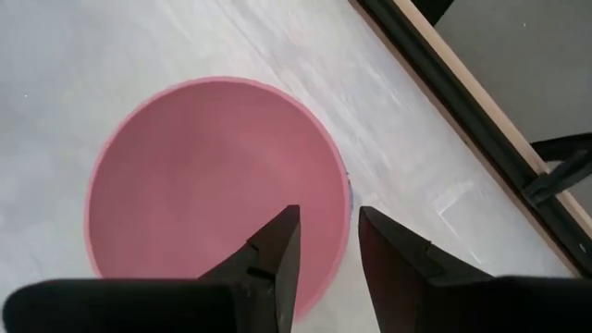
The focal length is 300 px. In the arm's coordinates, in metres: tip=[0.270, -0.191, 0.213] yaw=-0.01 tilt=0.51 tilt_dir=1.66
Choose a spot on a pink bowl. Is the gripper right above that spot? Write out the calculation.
Pink bowl: at (186, 188)
Spot straight below the gripper: (319, 215)
Error right in the image: about -0.100 m
Error up in the image: about 0.021 m
Image right, in the arm's axes = (cos(yaw), sin(yaw)) = (cos(-0.01), sin(-0.01)) = (1.000, -0.010)
Image up, in the arm's axes = (-sin(yaw), cos(yaw)) = (0.010, 1.000)
Move = error right * image right + error up * image up = -0.100 * (1.000, -0.010) + 0.021 * (0.010, 1.000) = (-0.100, 0.022) m
Target = tip + move = (0.270, -0.191) + (-0.100, 0.022) = (0.170, -0.169) m
Distance to move = sqrt((-0.100)^2 + 0.022^2) = 0.102 m
Lined up (within 0.02 m)? 0.102 >= 0.02, so no
